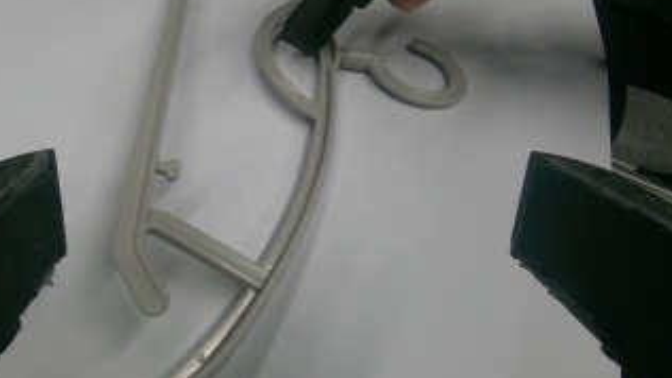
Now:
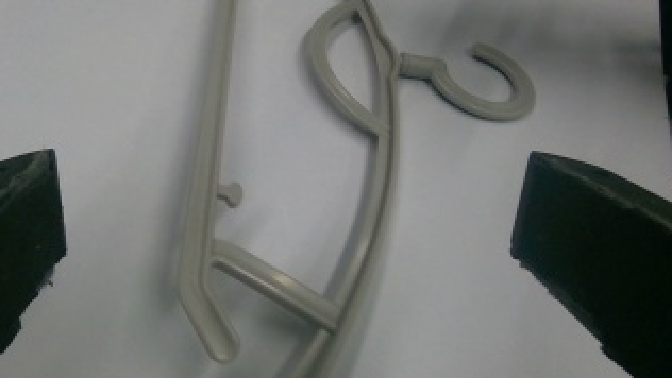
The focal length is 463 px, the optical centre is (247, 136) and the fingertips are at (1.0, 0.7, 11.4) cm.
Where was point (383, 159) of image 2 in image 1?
[319, 141]
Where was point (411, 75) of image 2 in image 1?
[352, 67]
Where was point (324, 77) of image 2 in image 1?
[268, 68]
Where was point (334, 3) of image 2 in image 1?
[284, 1]
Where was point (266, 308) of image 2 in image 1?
[202, 274]
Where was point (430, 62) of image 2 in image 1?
[370, 55]
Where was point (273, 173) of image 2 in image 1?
[214, 154]
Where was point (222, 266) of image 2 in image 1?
[156, 232]
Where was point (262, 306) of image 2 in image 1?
[198, 272]
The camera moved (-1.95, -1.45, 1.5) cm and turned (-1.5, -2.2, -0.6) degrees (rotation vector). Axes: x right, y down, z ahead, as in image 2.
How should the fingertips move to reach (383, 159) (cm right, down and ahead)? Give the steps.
Same point in image 1: (319, 141)
Lens distortion: small
Corrected for the turn = (319, 141) rotated by (1.5, 2.2, 0.6) degrees = (337, 130)
Disparity in x = 337 - 383 = -46 px
Pixels from centre = 337 - 247 = 90 px
Depth = (focal length * move right - pixels from centre * move ahead) / disparity = (463 * (-1.95) - 90 * 1.5) / (-46) = (-902.85 - 135) / (-46) = -1037.85 / (-46) = 22.6 cm
Right of the camera = (x - centre x) * depth / focal length = (383 - 247) * 22.6 / 463 = 6.6 cm
Down from the camera = (y - centre y) * depth / focal length = (159 - 136) * 22.6 / 463 = 1.1 cm
From the fingertips = (right, down, depth) - fingertips = (6.6, 1.1, 22.6) - (1.0, 0.7, 11.4) = (5.6, 0.4, 11.2) cm
Between the fingers? no
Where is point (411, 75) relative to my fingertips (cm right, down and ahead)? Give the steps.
Same point in image 1: (352, 67)
Lens distortion: small
Corrected for the turn = (352, 67) rotated by (1.5, 2.2, 0.6) degrees = (372, 55)
Disparity in x = 372 - 411 = -39 px
Pixels from centre = 372 - 247 = 125 px
Depth = (focal length * move right - pixels from centre * move ahead) / disparity = (463 * (-1.95) - 125 * 1.5) / (-39) = (-902.85 - 187.5) / (-39) = -1090.35 / (-39) = 28.0 cm
Right of the camera = (x - centre x) * depth / focal length = (411 - 247) * 28.0 / 463 = 9.9 cm
Down from the camera = (y - centre y) * depth / focal length = (75 - 136) * 28.0 / 463 = -3.7 cm
From the fingertips = (right, down, depth) - fingertips = (9.9, -3.7, 28.0) - (1.0, 0.7, 11.4) = (8.9, -4.4, 16.6) cm
Between the fingers? no
